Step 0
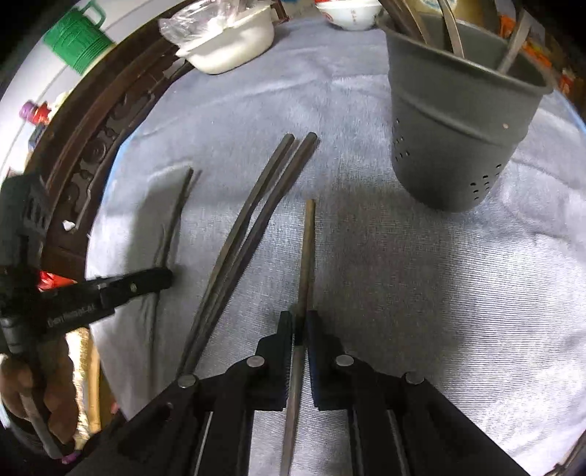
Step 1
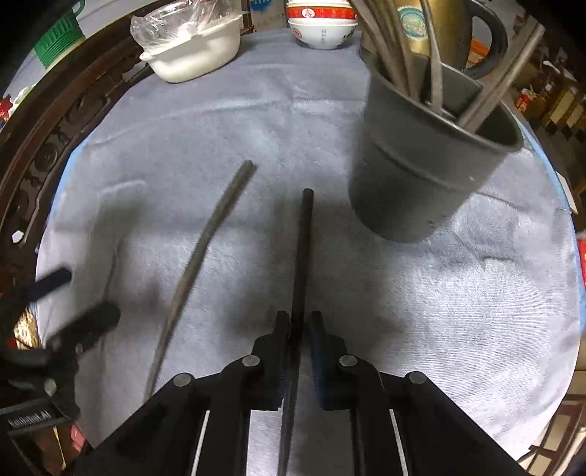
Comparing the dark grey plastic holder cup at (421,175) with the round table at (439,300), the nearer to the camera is the dark grey plastic holder cup.
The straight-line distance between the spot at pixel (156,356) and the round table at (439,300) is 20 cm.
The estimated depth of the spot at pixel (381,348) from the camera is 12 cm.
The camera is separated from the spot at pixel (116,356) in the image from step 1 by 13 cm.
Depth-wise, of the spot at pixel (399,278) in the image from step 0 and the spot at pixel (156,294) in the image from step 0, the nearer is the spot at pixel (399,278) in the image from step 0.
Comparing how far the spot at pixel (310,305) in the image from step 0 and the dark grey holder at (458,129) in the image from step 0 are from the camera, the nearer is the dark grey holder at (458,129) in the image from step 0.
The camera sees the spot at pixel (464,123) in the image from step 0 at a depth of 5 cm.
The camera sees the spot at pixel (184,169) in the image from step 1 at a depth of 18 cm.
